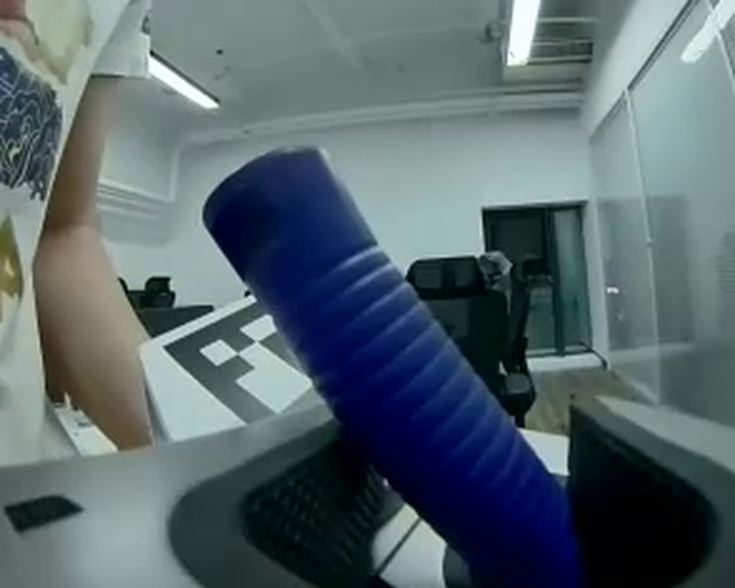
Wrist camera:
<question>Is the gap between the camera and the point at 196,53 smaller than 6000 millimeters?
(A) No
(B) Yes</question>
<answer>B</answer>
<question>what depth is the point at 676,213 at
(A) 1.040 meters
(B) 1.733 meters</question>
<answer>B</answer>
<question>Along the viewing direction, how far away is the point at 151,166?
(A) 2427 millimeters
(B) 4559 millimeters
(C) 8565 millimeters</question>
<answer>B</answer>
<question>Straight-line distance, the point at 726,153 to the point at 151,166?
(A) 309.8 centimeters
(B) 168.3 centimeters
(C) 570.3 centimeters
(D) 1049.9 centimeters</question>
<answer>C</answer>
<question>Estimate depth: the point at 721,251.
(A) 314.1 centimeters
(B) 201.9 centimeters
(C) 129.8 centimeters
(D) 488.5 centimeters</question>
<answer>C</answer>
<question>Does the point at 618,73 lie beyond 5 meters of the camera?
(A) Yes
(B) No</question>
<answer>B</answer>
